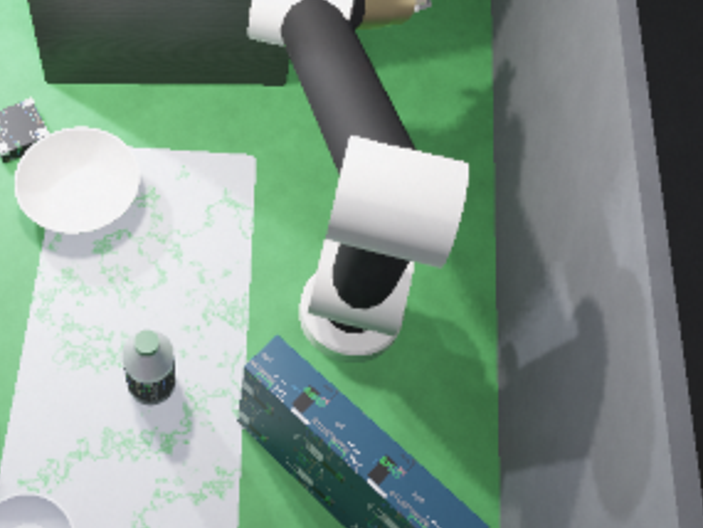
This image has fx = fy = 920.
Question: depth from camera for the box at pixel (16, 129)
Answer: around 1.3 m

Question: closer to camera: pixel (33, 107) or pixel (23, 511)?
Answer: pixel (23, 511)

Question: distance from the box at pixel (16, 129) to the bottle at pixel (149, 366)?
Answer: around 0.5 m

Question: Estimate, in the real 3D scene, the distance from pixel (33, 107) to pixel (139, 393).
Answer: around 0.5 m

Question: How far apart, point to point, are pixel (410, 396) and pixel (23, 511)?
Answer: around 0.5 m

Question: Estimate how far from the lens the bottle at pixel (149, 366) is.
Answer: around 1.1 m

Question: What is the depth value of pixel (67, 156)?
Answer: around 1.3 m

